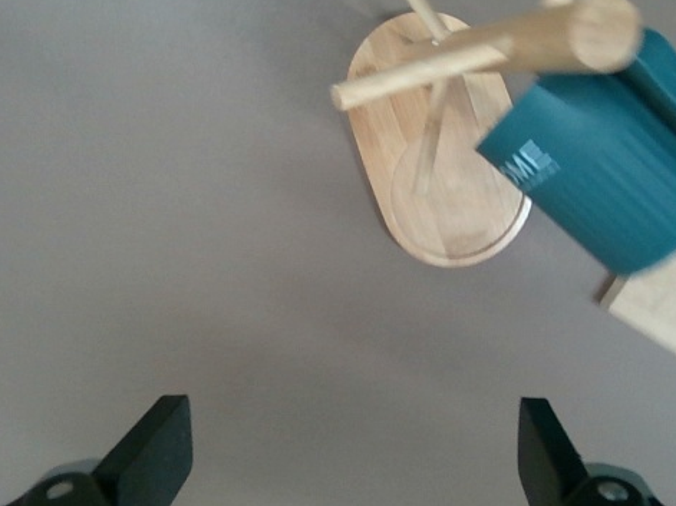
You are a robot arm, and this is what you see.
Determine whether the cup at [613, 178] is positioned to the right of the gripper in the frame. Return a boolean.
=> True
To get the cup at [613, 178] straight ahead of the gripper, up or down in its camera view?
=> Shift up.
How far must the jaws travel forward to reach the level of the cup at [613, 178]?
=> The cup at [613, 178] is 7.9 cm ahead.
